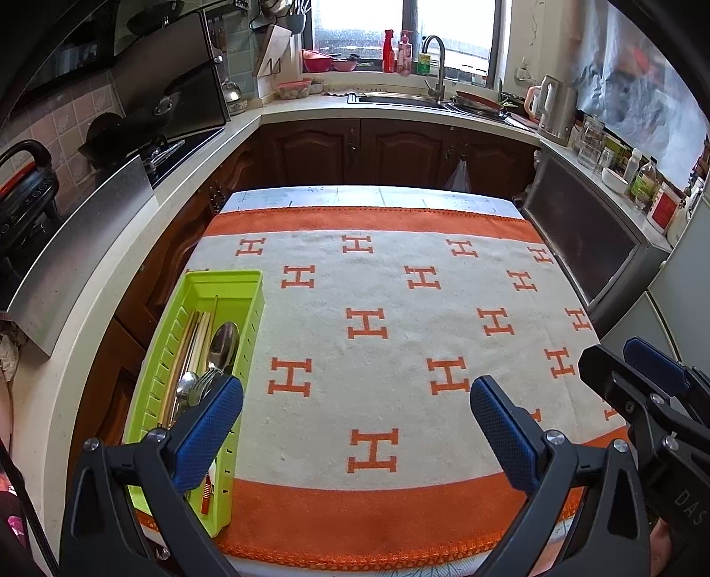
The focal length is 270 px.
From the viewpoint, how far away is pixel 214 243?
1.405 feet

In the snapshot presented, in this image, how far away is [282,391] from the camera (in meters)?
0.270

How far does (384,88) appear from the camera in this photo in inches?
42.67

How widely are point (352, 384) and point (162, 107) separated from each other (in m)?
0.716

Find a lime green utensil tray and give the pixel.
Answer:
(249, 306)

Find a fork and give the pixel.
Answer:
(204, 386)

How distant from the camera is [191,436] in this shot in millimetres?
67

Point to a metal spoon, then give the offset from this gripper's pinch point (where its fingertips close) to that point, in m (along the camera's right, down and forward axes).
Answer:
(224, 344), offset (-0.141, 0.014, 0.144)

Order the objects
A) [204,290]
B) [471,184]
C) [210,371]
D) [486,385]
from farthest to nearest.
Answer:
1. [471,184]
2. [204,290]
3. [210,371]
4. [486,385]

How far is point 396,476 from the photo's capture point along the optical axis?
8.49 inches

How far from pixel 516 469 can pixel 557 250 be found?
3.330ft

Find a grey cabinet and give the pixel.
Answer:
[590, 249]

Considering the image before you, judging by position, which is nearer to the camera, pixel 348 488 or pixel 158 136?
pixel 348 488

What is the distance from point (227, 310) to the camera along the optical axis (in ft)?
1.093

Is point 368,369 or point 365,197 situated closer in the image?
point 368,369

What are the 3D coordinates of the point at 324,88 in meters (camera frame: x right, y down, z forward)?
(-0.146, -1.074, 1.068)

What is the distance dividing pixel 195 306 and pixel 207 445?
1.015 ft

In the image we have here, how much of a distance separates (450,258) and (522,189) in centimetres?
90.4

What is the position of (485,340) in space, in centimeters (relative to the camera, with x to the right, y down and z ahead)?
(16.5, 4.9, 31.1)

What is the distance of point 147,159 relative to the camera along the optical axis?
0.492m

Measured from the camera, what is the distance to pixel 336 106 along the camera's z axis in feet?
2.516
